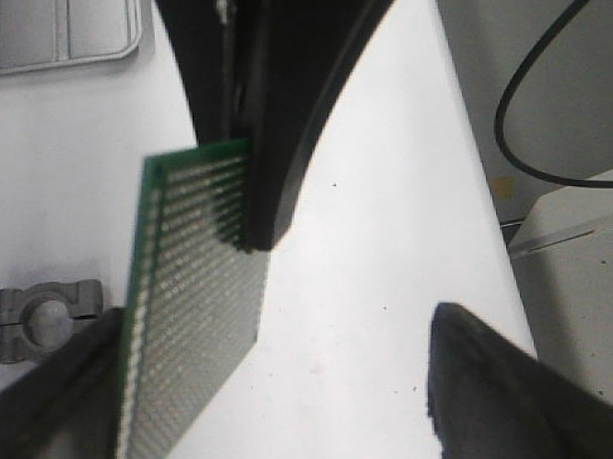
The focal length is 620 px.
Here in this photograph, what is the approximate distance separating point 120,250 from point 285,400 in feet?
0.39

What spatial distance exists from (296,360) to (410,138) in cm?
13.8

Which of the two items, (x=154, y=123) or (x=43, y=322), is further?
(x=154, y=123)

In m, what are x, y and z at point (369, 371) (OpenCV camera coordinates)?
(0.031, 0.071, 0.314)

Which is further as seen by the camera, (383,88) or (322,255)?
(383,88)

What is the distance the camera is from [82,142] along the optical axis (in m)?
0.35

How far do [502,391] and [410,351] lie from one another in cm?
23.2

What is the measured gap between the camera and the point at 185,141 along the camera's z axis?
351 mm

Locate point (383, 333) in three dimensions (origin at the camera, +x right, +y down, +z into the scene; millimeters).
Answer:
(39, 53, 319)

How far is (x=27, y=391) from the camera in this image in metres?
0.08

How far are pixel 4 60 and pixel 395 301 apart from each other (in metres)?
0.27

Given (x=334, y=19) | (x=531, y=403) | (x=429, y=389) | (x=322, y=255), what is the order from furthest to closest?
(x=322, y=255), (x=429, y=389), (x=334, y=19), (x=531, y=403)

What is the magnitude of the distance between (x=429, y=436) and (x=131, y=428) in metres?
0.23

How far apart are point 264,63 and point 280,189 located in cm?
2.5

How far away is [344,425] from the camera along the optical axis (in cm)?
30.7

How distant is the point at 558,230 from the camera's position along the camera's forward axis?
2.539 feet

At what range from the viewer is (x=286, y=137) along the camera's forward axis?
11.6 centimetres

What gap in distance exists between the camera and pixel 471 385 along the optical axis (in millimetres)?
102

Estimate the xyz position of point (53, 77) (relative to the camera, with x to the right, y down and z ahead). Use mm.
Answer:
(-152, -91, 363)

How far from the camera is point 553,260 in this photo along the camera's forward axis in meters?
0.74

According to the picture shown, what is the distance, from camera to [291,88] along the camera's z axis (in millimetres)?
111

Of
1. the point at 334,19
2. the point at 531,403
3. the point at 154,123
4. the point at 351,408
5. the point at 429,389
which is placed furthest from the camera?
the point at 154,123

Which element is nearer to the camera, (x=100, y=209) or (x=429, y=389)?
(x=429, y=389)
